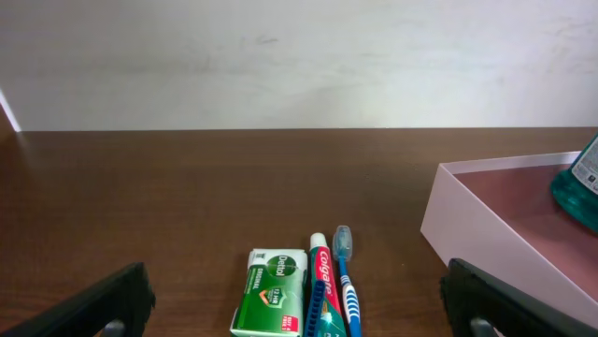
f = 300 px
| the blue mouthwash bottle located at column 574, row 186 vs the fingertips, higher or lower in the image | higher |
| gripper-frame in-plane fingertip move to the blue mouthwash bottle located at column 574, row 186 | right by 28.9 centimetres; down by 8.3 centimetres |
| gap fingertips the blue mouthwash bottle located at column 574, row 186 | 36.4 centimetres |
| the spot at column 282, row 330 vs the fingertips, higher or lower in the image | lower |
